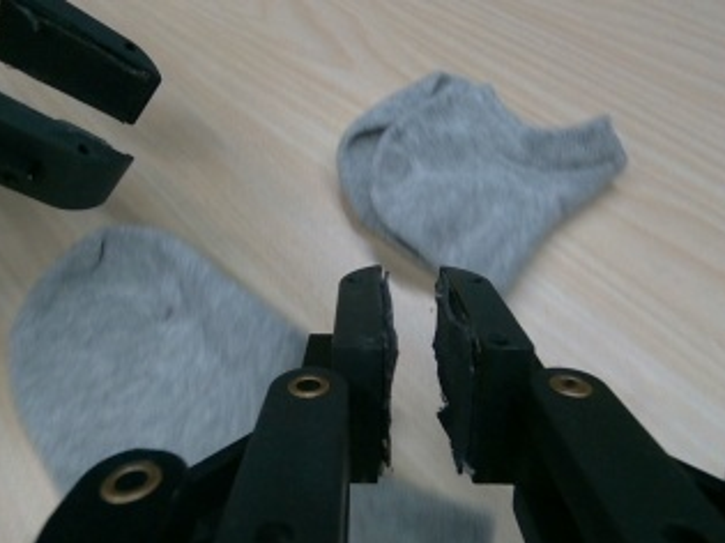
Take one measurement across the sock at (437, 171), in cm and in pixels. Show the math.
True size ≈ 8.4 cm
Opposite edges: (342, 145), (575, 209)
Size in the image = √((575 − 342)² + (209 − 145)²) = 242 px
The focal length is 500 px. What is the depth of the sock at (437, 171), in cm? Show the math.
Distance from the camera = focal length × true size ÷ size in the image = 500 × 8.4 ÷ 242 = 17.4 cm
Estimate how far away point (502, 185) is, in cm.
16.8
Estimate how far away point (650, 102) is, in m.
0.208
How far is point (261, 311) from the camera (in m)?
0.155
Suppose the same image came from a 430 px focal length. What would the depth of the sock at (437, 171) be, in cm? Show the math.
Distance from the camera = focal length × true size ÷ size in the image = 430 × 8.4 ÷ 242 = 14.9 cm
